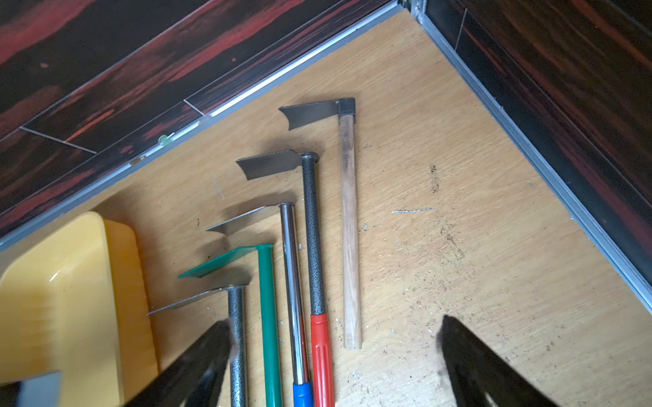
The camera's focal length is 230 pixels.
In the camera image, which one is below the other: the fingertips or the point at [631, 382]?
the point at [631, 382]
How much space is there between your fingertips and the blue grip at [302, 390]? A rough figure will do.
0.28 m
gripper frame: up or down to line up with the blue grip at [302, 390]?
down
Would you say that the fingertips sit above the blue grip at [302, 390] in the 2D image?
yes
